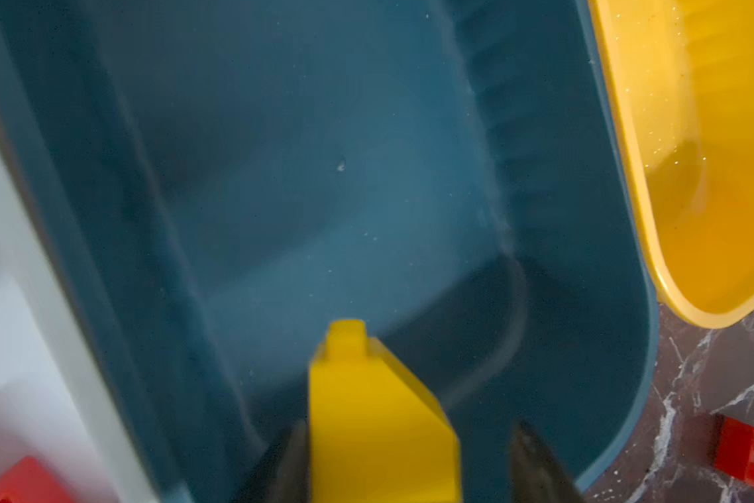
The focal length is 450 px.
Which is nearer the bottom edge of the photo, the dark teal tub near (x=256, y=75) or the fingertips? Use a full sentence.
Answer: The fingertips are nearer the bottom of the photo than the dark teal tub near (x=256, y=75).
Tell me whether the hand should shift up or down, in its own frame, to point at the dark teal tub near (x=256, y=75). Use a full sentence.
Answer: In the gripper's frame, pointing straight at the dark teal tub near (x=256, y=75) requires the gripper to move up.
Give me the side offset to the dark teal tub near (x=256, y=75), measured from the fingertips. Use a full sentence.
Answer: The left-right offset of the dark teal tub near (x=256, y=75) with respect to the end effector is 5.4 cm to the left.
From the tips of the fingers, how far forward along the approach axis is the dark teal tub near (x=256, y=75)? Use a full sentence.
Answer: Measured along the approach axis, the fingertips are short of the dark teal tub near (x=256, y=75) by 10.6 cm.
